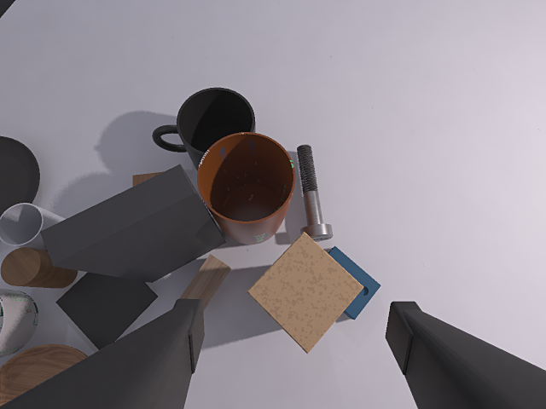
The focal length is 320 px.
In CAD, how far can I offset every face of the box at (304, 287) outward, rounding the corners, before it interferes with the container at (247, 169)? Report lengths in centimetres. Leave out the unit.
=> 3
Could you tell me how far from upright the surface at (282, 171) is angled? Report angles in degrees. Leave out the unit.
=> 1
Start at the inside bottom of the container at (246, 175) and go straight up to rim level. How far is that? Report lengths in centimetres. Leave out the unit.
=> 12
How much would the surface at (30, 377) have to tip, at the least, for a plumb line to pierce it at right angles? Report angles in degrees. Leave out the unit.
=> 0
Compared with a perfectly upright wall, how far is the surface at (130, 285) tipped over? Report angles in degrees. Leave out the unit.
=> 90
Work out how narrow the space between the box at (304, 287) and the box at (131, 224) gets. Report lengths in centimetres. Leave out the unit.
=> 7
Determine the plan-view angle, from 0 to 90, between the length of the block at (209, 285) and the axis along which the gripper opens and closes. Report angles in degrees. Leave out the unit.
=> 58
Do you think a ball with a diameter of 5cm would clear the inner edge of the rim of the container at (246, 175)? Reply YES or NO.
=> YES
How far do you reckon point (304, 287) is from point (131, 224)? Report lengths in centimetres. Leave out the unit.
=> 12
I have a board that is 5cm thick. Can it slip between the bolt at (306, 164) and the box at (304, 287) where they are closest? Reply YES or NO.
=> NO
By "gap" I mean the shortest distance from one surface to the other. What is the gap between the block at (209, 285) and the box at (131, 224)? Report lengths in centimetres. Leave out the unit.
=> 1
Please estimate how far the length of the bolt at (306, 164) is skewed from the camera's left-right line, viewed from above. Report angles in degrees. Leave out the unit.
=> 84
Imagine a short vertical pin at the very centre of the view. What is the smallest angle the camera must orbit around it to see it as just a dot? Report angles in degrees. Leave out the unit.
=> 17
